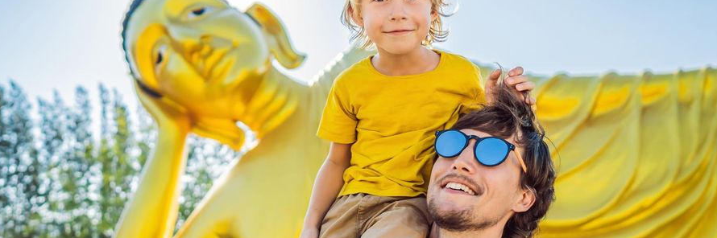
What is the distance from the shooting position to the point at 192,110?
414 centimetres

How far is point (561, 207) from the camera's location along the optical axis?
3588 millimetres

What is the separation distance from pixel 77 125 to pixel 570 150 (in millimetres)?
7824

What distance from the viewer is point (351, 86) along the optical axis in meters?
1.73

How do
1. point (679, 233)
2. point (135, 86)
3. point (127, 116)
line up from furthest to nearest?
point (127, 116)
point (135, 86)
point (679, 233)

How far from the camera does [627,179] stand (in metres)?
3.52

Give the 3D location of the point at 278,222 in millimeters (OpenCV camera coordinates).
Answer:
(-385, 498, 3743)

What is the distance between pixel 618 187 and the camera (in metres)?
3.52

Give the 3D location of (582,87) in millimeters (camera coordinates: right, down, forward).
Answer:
(1078, -153, 3733)

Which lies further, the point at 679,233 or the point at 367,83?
the point at 679,233

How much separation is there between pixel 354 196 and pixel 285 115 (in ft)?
8.10

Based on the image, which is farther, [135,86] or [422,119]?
[135,86]

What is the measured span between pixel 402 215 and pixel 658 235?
2285mm

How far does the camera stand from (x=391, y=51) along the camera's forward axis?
63.7 inches

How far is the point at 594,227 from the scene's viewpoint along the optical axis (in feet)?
11.6

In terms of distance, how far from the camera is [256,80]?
4.04 meters

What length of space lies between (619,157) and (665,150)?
0.21m

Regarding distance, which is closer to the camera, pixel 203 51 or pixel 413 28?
pixel 413 28

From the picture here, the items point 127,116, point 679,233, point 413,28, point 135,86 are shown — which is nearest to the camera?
point 413,28

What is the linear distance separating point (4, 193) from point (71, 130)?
1.10 metres

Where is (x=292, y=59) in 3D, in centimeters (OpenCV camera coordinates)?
(-36, -32, 424)

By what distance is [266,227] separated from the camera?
3747 millimetres

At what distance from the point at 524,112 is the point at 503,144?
0.41 ft
